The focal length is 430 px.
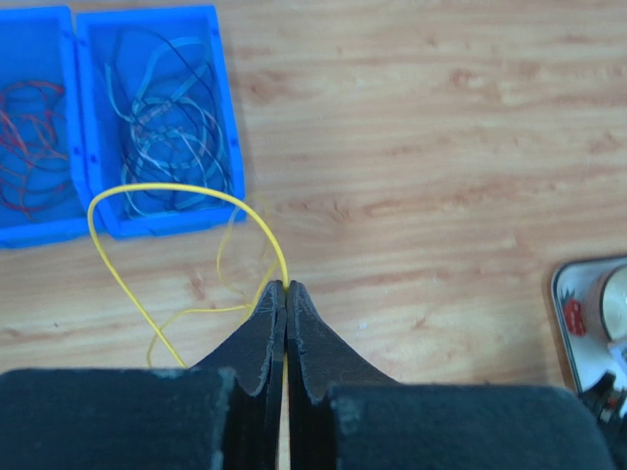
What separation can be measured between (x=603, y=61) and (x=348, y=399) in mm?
874

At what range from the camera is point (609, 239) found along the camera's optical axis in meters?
0.63

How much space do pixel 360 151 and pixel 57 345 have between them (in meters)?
0.45

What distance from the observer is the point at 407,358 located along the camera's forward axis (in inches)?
21.08

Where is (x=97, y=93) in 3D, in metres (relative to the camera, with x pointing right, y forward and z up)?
(-0.236, 0.449, 0.155)

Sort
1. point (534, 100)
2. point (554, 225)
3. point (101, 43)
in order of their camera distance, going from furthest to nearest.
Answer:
point (534, 100), point (554, 225), point (101, 43)

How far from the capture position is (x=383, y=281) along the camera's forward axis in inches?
21.81

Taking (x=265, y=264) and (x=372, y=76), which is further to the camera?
(x=372, y=76)

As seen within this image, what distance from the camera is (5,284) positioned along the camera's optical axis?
1.534 ft

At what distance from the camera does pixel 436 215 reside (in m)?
0.59

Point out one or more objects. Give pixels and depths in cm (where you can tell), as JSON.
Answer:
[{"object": "blue bin", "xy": [230, 127], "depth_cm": 44.4}, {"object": "yellow cable", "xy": [160, 185]}]

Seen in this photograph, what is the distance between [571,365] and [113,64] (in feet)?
2.27

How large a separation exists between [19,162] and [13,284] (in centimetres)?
15.1

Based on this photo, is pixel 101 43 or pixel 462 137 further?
pixel 462 137

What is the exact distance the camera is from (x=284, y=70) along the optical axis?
60.1cm

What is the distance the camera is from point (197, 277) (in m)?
0.51

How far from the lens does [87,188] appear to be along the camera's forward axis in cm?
41.1

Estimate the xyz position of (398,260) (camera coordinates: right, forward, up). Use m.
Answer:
(0.111, 0.564, -0.034)
